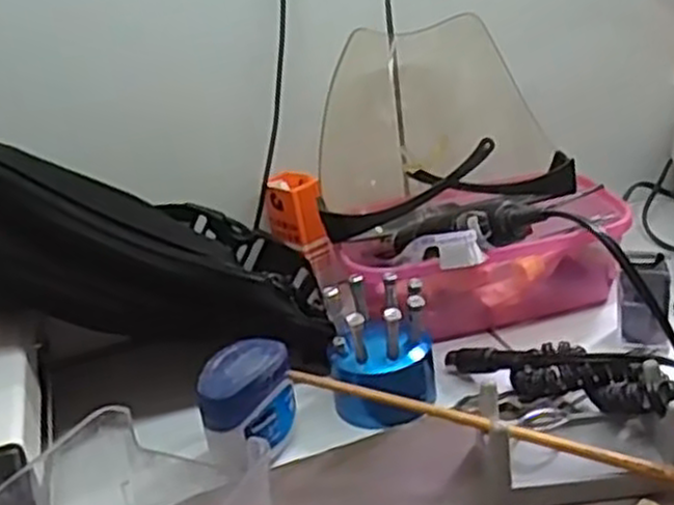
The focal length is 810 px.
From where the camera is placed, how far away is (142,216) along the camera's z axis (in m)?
0.446

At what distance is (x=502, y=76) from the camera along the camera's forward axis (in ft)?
1.783

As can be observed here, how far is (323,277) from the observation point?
1.816 feet

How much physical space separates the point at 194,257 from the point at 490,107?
0.233 m

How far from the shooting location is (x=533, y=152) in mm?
544

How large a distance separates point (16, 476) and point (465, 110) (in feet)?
1.156

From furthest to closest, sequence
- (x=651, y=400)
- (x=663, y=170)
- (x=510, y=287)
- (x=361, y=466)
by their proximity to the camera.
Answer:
(x=663, y=170), (x=510, y=287), (x=361, y=466), (x=651, y=400)

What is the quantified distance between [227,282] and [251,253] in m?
0.101

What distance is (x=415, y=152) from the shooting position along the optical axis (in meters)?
0.576

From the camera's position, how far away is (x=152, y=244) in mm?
440

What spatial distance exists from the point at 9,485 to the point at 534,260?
0.313m

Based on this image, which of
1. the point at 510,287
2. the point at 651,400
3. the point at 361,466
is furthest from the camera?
the point at 510,287

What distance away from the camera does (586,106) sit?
67.5 cm

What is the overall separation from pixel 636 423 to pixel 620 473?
48 millimetres

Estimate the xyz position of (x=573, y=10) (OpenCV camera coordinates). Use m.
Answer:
(0.198, -0.202, 0.650)

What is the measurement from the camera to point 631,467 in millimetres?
363

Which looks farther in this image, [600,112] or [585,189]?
[600,112]

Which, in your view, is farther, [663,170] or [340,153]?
[663,170]

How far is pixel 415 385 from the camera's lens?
0.452 metres

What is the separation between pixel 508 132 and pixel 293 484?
0.278 metres

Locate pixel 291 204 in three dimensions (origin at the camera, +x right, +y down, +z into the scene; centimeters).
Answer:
(-2.9, -3.2, 54.3)

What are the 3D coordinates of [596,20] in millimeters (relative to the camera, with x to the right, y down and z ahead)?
(214, -192, 640)
